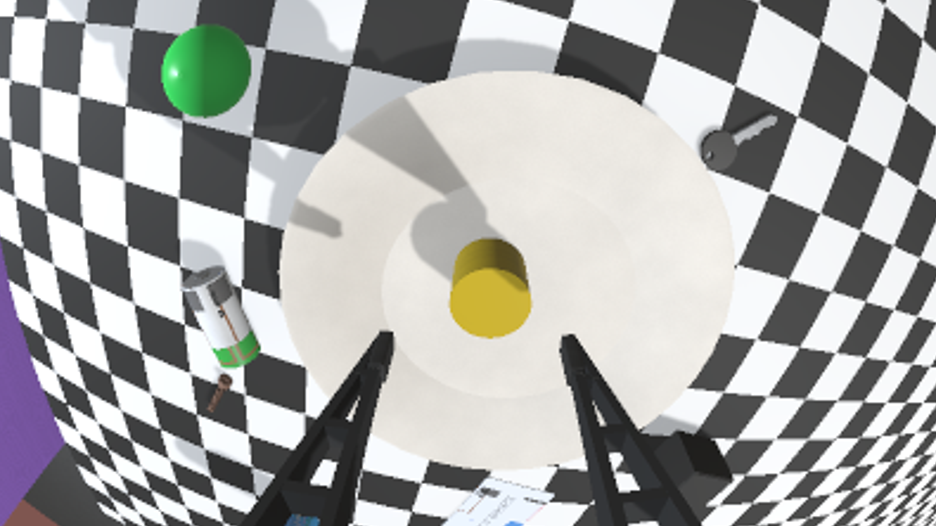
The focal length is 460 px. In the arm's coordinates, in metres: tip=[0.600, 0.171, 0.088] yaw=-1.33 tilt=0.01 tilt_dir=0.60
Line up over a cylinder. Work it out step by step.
Cylinder: pixel (489, 290)
Spot straight below the gripper: (478, 309)
Offset right in the image ≈ 0.004 m
Offset up in the image ≈ 0.009 m
Image right, in the arm's axes = (cos(yaw), sin(yaw)) = (cos(-1.33), sin(-1.33)) = (0.238, -0.971)
Image up, in the arm's axes = (-sin(yaw), cos(yaw)) = (0.971, 0.238)
Move = offset right · image right + offset up · image up = 0.004 · (0.238, -0.971) + 0.009 · (0.971, 0.238) = (0.010, -0.002) m
Goal = tip + move = (0.600, 0.171) + (0.010, -0.002) = (0.610, 0.169) m
Length of the move = √(0.010² + (-0.002)²) = 0.010 m
Already lined up (within 0.02 m)? 0.010 < 0.02, so yes
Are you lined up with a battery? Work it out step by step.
Battery: pixel (221, 316)
Spot straight below the gripper: (478, 309)
Offset right in the image ≈ -0.129 m
Offset up in the image ≈ -0.021 m
Image right, in the arm's axes = (cos(yaw), sin(yaw)) = (cos(-1.33), sin(-1.33)) = (0.238, -0.971)
Image up, in the arm's axes = (-sin(yaw), cos(yaw)) = (0.971, 0.238)
Move = offset right · image right + offset up · image up = -0.129 · (0.238, -0.971) + (-0.021) · (0.971, 0.238) = (-0.051, 0.120) m
Goal = tip + move = (0.600, 0.171) + (-0.051, 0.120) = (0.549, 0.291) m
Length of the move = √((-0.051)² + 0.120²) = 0.130 m
Lined up (within 0.02 m)? 0.130 ≥ 0.02, so no
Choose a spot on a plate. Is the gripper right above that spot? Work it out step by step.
Plate: pixel (577, 231)
Spot straight below the gripper: (478, 309)
Offset right in the image ≈ 0.044 m
Offset up in the image ≈ 0.023 m
Image right, in the arm's axes = (cos(yaw), sin(yaw)) = (cos(-1.33), sin(-1.33)) = (0.238, -0.971)
Image up, in the arm's axes = (-sin(yaw), cos(yaw)) = (0.971, 0.238)
Move = offset right · image right + offset up · image up = 0.044 · (0.238, -0.971) + 0.023 · (0.971, 0.238) = (0.033, -0.037) m
Goal = tip + move = (0.600, 0.171) + (0.033, -0.037) = (0.633, 0.134) m
Length of the move = √(0.033² + (-0.037)²) = 0.050 m
Lined up (within 0.02 m)? 0.050 ≥ 0.02, so no
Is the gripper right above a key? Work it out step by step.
Key: pixel (728, 143)
Spot straight below the gripper: (478, 309)
Offset right in the image ≈ 0.114 m
Offset up in the image ≈ 0.067 m
Image right, in the arm's axes = (cos(yaw), sin(yaw)) = (cos(-1.33), sin(-1.33)) = (0.238, -0.971)
Image up, in the arm's axes = (-sin(yaw), cos(yaw)) = (0.971, 0.238)
Move = offset right · image right + offset up · image up = 0.114 · (0.238, -0.971) + 0.067 · (0.971, 0.238) = (0.092, -0.095) m
Goal = tip + move = (0.600, 0.171) + (0.092, -0.095) = (0.692, 0.076) m
Length of the move = √(0.092² + (-0.095)²) = 0.132 m
Lined up (within 0.02 m)? 0.132 ≥ 0.02, so no
